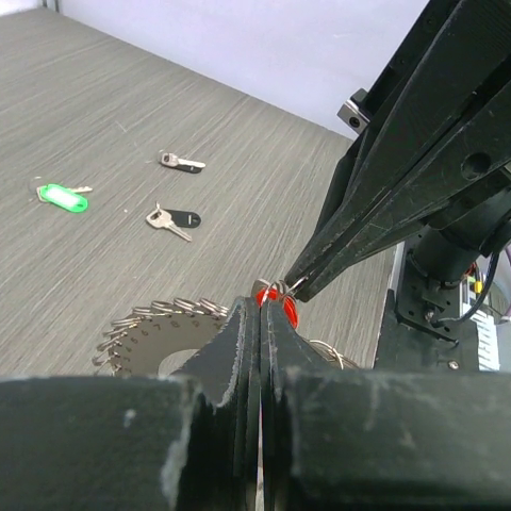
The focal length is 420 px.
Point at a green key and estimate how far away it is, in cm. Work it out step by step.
Pixel: (62, 197)
Endpoints: (38, 195), (87, 200)
Apparent span = √((87 - 38)² + (200 - 195)²) = 49 px
True span ≈ 4.7 cm
Distance = focal length · true span / apparent span = 420 · 4.7 / 49 = 40.3 cm
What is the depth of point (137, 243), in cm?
41.0
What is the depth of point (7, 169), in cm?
43.2
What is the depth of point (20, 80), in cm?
55.2
